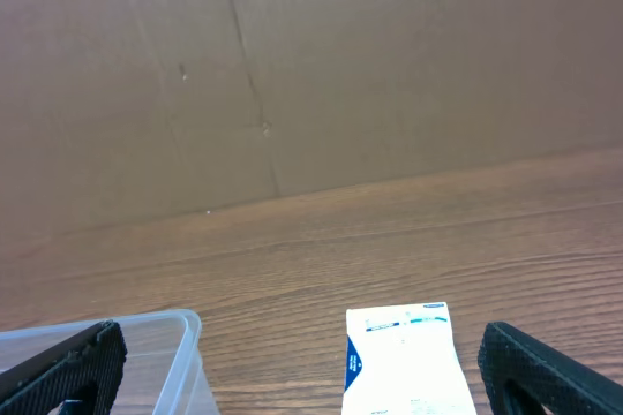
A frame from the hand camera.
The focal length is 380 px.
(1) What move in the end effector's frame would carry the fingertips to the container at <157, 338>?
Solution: Left: 9.9 centimetres / down: 12.3 centimetres / forward: 12.7 centimetres
